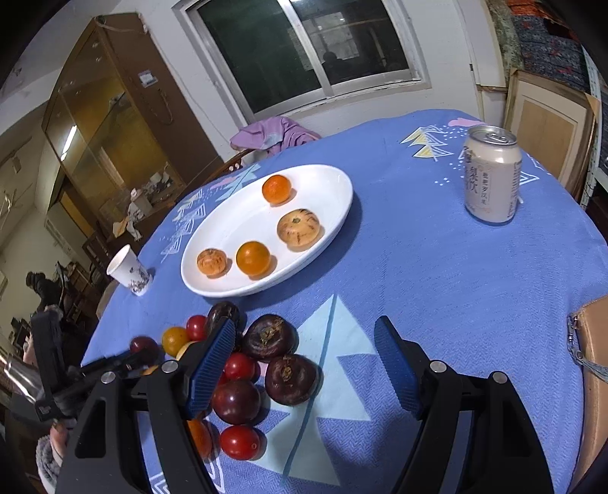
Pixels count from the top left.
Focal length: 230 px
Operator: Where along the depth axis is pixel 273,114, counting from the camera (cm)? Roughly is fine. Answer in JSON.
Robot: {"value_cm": 130}
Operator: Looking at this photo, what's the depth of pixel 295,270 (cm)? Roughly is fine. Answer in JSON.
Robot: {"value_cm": 22}
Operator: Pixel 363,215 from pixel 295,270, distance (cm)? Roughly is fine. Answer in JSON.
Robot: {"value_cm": 12}
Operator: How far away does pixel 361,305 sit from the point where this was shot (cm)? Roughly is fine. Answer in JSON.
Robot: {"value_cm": 20}
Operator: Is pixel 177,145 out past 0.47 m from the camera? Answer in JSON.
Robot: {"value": true}
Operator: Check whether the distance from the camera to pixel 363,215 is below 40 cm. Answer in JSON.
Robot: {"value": true}
